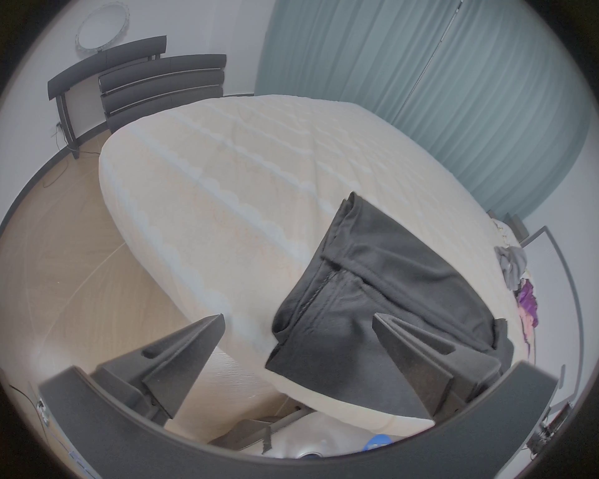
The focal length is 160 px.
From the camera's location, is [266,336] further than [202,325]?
Yes

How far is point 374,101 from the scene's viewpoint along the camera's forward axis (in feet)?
3.521

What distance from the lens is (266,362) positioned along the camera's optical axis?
10.1 cm

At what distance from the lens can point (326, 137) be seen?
0.310 metres

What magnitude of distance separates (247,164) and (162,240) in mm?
129

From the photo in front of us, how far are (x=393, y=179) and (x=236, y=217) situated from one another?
0.321 metres

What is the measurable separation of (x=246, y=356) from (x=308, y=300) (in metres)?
0.067

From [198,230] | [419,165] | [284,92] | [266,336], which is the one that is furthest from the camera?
[284,92]

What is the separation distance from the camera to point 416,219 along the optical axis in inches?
9.75

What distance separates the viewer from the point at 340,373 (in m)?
0.097

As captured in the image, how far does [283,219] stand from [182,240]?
9.4cm

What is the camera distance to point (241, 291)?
0.115m

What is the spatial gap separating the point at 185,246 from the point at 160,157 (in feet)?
0.469

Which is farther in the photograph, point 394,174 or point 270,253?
point 394,174

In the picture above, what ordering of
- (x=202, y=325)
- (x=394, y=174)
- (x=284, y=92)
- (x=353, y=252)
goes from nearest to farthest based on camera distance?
1. (x=202, y=325)
2. (x=353, y=252)
3. (x=394, y=174)
4. (x=284, y=92)

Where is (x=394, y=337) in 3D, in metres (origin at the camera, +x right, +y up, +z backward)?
(0.048, -0.050, -0.066)

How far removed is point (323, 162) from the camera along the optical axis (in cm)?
24.2

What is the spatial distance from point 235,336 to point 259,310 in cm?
2.8

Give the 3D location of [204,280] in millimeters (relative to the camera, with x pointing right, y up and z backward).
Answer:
(-74, -32, -113)

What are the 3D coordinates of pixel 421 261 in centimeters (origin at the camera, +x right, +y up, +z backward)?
(15.8, -2.8, -17.7)

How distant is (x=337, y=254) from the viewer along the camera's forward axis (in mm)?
153

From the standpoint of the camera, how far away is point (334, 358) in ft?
0.333

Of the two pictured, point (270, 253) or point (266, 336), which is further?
point (270, 253)
